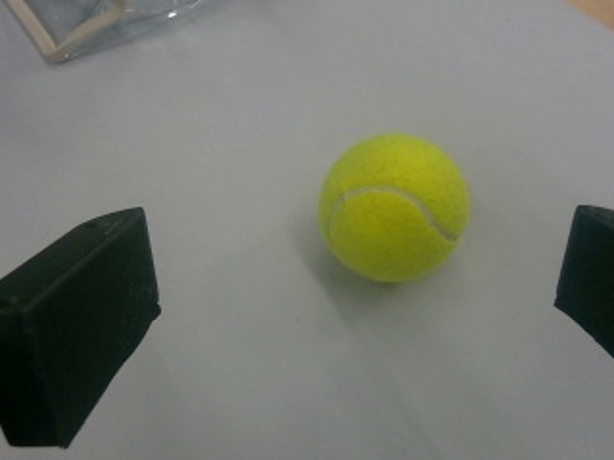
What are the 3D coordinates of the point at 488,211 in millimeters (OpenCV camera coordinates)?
(100, -10, 224)

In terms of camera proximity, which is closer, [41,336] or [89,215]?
[41,336]

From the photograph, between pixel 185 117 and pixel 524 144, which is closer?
pixel 524 144

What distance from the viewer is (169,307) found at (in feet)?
0.679

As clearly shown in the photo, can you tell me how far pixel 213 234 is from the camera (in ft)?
0.743

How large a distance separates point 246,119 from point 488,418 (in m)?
0.212

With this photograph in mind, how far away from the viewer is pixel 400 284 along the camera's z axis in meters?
0.206

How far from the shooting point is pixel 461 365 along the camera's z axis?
0.184 metres

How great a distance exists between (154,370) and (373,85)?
0.707ft

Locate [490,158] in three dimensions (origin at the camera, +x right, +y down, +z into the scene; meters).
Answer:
(0.109, -0.043, 0.242)

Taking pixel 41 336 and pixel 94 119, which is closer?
pixel 41 336

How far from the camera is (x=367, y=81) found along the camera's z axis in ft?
0.919

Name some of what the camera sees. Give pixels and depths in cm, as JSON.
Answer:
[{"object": "ball", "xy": [396, 209], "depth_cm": 16.0}]

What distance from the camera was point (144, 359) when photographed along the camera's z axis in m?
0.195

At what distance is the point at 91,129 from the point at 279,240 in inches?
5.88

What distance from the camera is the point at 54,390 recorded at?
0.062 metres

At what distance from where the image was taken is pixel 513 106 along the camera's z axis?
26.2 centimetres

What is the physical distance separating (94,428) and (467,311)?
174 mm
